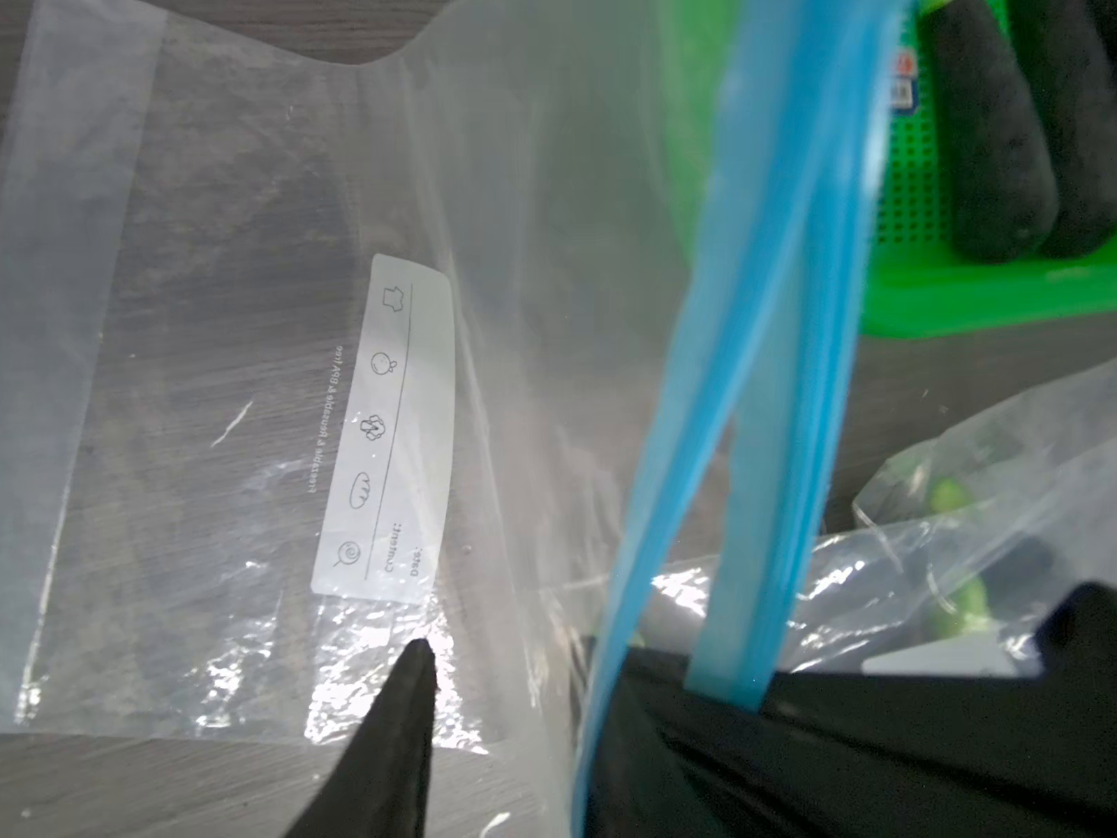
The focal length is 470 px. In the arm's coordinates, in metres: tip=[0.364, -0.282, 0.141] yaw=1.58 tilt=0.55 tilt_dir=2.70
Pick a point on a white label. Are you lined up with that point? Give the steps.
White label: at (378, 551)
Going straight down, the gripper lands at: (427, 531)
Error right in the image ≈ -0.021 m
Error up in the image ≈ -0.007 m
Image right, in the arm's axes = (cos(yaw), sin(yaw)) = (cos(1.58), sin(1.58)) = (-0.009, 1.000)
Image up, in the arm's axes = (-sin(yaw), cos(yaw)) = (-1.000, -0.009)
Move = error right × image right + error up × image up = -0.021 × (-0.009, 1.000) + (-0.007) × (-1.000, -0.009) = (0.007, -0.021) m
Target = tip + move = (0.364, -0.282) + (0.007, -0.021) = (0.371, -0.303) m
Length of the move = √(0.007² + (-0.021)²) = 0.022 m
Lined up (within 0.02 m)? 0.022 ≥ 0.02, so no
